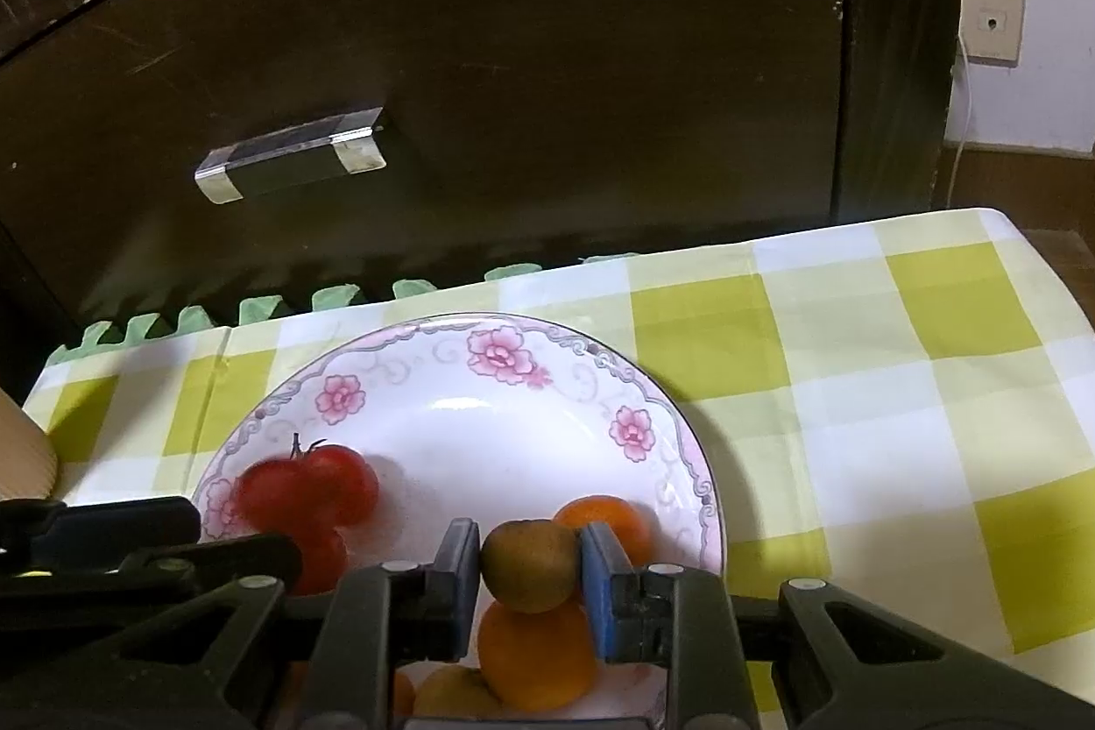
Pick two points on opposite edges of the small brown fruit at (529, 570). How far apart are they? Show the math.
True span ≈ 2.1 cm
Opposite edges: (529, 520), (529, 613)
Span in the image = 613 - 520 = 93 px
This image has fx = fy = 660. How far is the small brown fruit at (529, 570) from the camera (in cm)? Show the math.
Depth = focal length × true span / span in the image = 660 × 2.1 / 93 = 14.9 cm
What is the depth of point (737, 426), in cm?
22.2
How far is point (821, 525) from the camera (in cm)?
19.2
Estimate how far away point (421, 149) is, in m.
0.256
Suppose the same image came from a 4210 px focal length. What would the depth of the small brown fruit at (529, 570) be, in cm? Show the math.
Depth = focal length × true span / span in the image = 4210 × 2.1 / 93 = 95.1 cm
